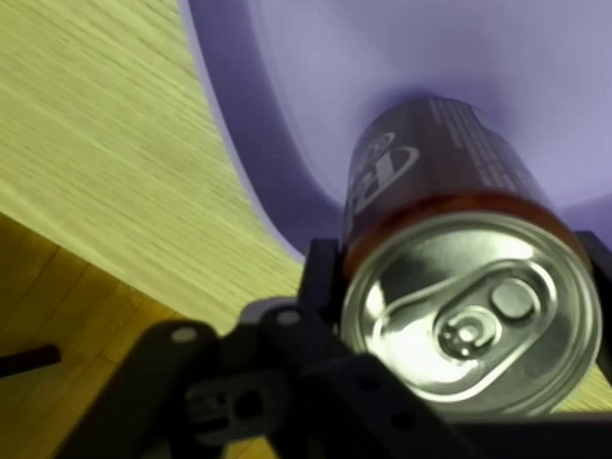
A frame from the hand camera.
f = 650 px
Is it the case that pixel x=539, y=176 is closer to the camera than pixel x=59, y=341? Write 1 for yes and 0 for no.
1
So how far is pixel x=539, y=176 from pixel x=59, y=341? Reply in plain English.
Taking depth into account, pixel x=539, y=176 and pixel x=59, y=341 are 1210 millimetres apart.
What's the extra depth of pixel x=192, y=233 beyond pixel x=506, y=121? Reply in plain English.
With pixel x=506, y=121 set to zero depth, pixel x=192, y=233 sits at 42 millimetres.
Estimate the true distance between pixel x=192, y=233 and pixel x=175, y=304. Reply in plain English.
A string stretched from pixel x=192, y=233 to pixel x=175, y=304 would measure 38 millimetres.
Between pixel x=551, y=401 and pixel x=59, y=8, what's closest to the camera? Reply in plain English.
Between pixel x=551, y=401 and pixel x=59, y=8, the one closer to the camera is pixel x=551, y=401.
From the camera's point of view, is pixel x=175, y=304 more than 100 millimetres away? Write 1 for yes and 0 for no.
1
Could you tell me how far apart pixel x=551, y=401 and pixel x=506, y=121 really are? Reply in plain English.
Pixel x=506, y=121 lies at a distance from pixel x=551, y=401 of about 120 millimetres.
